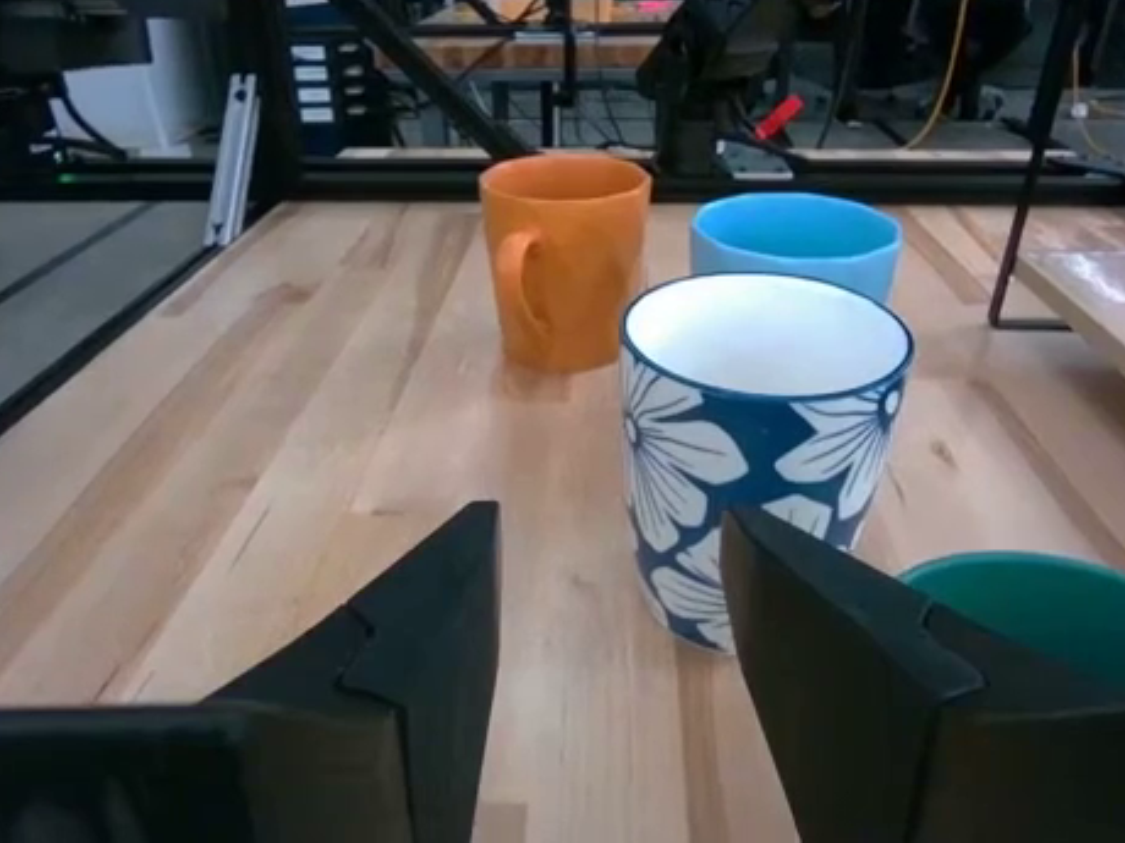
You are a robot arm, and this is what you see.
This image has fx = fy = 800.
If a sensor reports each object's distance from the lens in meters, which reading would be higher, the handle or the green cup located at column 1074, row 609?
The handle.
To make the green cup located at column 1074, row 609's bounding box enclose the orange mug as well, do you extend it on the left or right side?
Left.
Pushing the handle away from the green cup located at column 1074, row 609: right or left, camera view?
Left.
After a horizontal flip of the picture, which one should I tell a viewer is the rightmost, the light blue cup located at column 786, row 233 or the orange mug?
The orange mug.
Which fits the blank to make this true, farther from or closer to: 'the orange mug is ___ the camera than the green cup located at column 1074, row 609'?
Farther from.
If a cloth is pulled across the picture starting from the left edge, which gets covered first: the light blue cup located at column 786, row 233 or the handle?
The handle.
